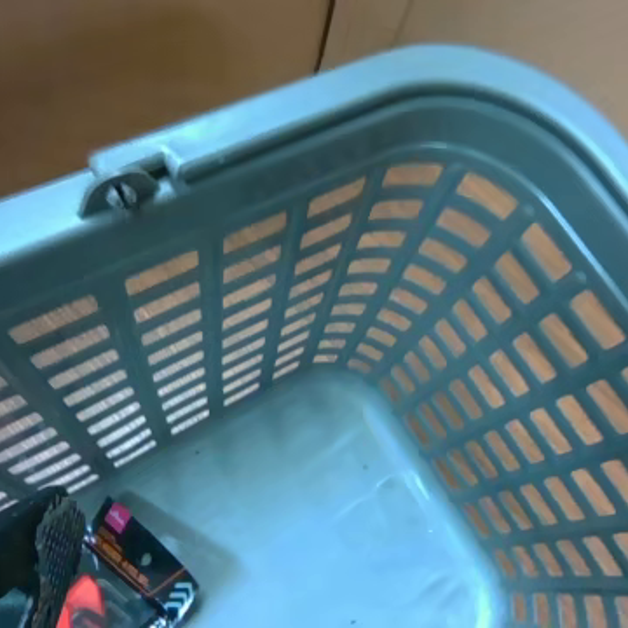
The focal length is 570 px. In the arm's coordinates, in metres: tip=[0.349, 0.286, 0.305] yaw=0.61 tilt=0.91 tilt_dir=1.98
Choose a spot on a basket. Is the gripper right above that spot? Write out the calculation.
Basket: pixel (400, 232)
Spot straight below the gripper: (247, 555)
Offset right in the image ≈ 0.049 m
Offset up in the image ≈ 0.139 m
Image right, in the arm's axes = (cos(yaw), sin(yaw)) = (cos(0.61), sin(0.61)) = (0.820, 0.573)
Image up, in the arm's axes = (-sin(yaw), cos(yaw)) = (-0.573, 0.820)
Move = offset right × image right + offset up × image up = 0.049 × (0.820, 0.573) + 0.139 × (-0.573, 0.820) = (-0.039, 0.142) m
New position = tip + move = (0.349, 0.286) + (-0.039, 0.142) = (0.310, 0.428) m
Distance to move = √((-0.039)² + 0.142²) = 0.147 m
Lined up (within 0.02 m)? 0.147 ≥ 0.02, so no
